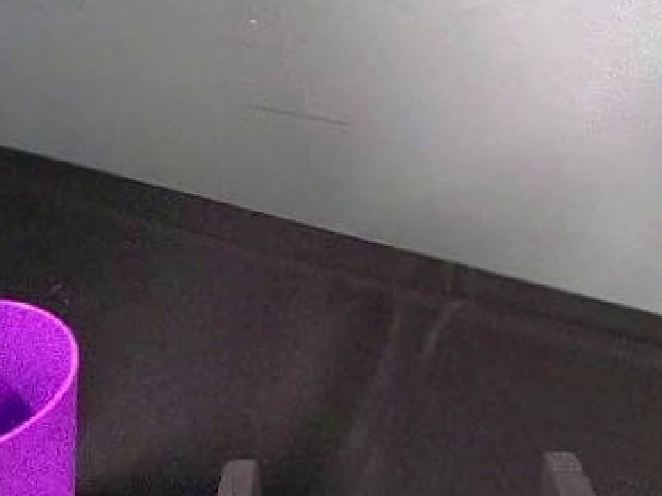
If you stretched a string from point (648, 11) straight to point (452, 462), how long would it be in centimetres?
46.5
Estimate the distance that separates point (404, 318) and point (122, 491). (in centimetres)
15.9
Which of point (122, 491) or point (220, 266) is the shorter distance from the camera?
point (122, 491)
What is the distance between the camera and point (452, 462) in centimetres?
30.1
